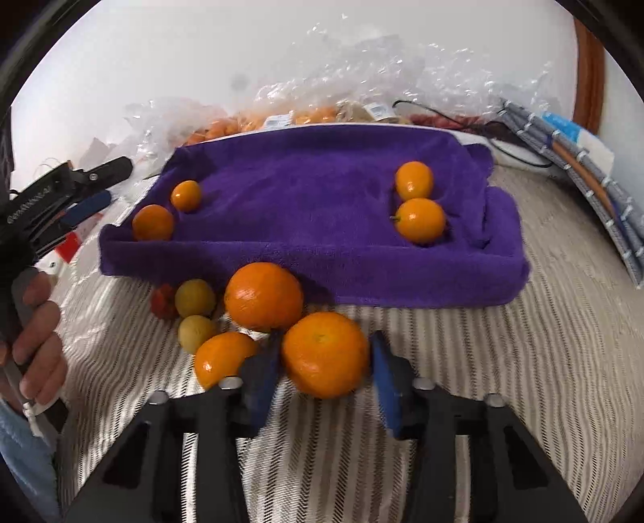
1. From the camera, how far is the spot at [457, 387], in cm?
10.3 cm.
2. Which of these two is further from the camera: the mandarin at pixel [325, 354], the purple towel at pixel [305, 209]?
Probably the purple towel.
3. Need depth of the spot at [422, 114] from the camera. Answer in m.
Roughly 0.295 m from the viewpoint.
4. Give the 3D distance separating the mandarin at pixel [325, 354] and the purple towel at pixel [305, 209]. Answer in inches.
Roughly 5.3 in in a straight line.
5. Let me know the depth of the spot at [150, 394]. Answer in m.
Roughly 0.112 m from the viewpoint.
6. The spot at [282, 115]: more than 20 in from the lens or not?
Nope.
